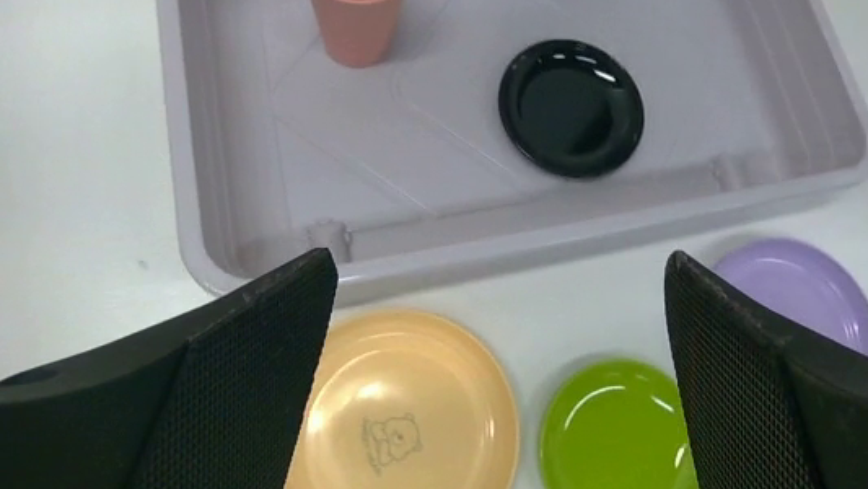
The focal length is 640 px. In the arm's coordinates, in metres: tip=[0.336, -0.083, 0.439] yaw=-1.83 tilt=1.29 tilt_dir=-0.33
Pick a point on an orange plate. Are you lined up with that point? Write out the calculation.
Orange plate: pixel (399, 436)
Where the gripper would land if lowered straight down: (398, 402)
Error right in the picture ≈ 0.004 m
Error up in the picture ≈ -0.025 m
Picture right, in the arm's axes = (cos(yaw), sin(yaw)) = (cos(-1.83), sin(-1.83)) = (-0.256, -0.967)
Picture up, in the arm's axes = (-sin(yaw), cos(yaw)) = (0.967, -0.256)
Move = error right · picture right + error up · picture up = 0.004 · (-0.256, -0.967) + (-0.025) · (0.967, -0.256) = (-0.025, 0.003) m
Goal = tip + move = (0.336, -0.083) + (-0.025, 0.003) = (0.311, -0.080) m
Length of the move = √((-0.025)² + 0.003²) = 0.025 m
Lined up (within 0.02 m)? 0.025 ≥ 0.02, so no
